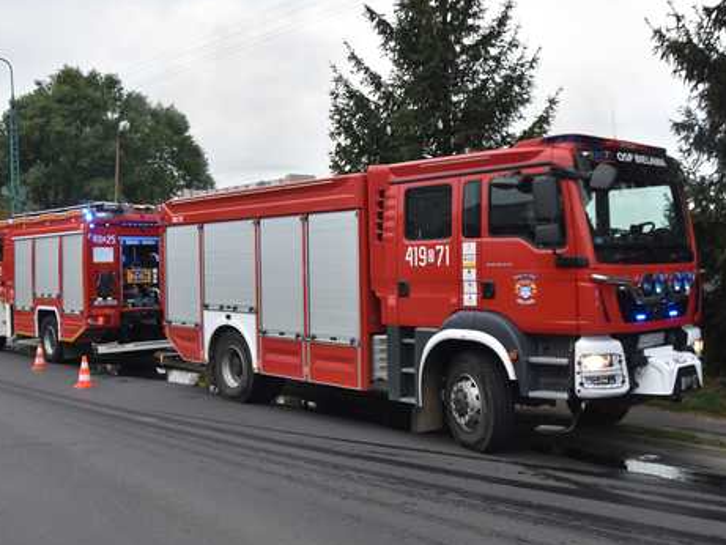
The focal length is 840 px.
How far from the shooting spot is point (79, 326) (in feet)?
52.2

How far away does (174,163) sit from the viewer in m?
63.8

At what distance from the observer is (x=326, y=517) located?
6.01m

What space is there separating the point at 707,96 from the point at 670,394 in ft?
15.1

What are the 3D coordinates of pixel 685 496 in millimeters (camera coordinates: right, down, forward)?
(2499, 1737, 6489)

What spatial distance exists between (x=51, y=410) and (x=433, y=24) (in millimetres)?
8795

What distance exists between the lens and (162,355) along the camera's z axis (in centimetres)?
1474

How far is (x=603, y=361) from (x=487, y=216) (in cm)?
176

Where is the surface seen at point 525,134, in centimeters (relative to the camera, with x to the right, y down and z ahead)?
(293, -249, 1516)

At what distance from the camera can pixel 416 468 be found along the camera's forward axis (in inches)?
295

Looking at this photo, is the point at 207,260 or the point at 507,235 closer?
the point at 507,235

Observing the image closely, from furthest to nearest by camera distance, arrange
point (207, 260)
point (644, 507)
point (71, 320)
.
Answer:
point (71, 320) → point (207, 260) → point (644, 507)

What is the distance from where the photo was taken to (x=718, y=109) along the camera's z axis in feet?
34.0

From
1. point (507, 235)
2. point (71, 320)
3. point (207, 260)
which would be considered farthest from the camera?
point (71, 320)

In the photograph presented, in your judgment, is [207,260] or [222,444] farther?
[207,260]

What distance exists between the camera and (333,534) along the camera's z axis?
18.4ft

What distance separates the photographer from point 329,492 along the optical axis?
6709mm

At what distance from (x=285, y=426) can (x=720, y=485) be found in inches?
188

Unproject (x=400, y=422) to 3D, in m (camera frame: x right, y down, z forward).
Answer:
(0.45, 1.77, 9.88)

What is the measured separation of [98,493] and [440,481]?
277 cm

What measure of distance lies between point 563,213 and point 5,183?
47134 millimetres

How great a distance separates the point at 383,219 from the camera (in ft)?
30.1

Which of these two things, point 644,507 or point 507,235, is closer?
point 644,507
